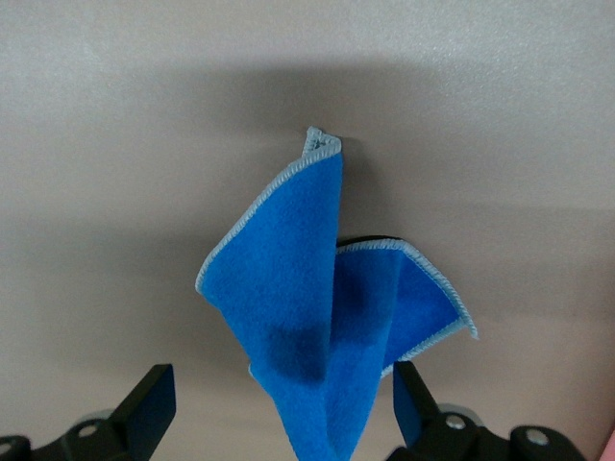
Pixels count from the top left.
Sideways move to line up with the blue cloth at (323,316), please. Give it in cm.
right 1.7
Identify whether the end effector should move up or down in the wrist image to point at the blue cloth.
up
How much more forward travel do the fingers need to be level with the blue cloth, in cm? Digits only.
0.9
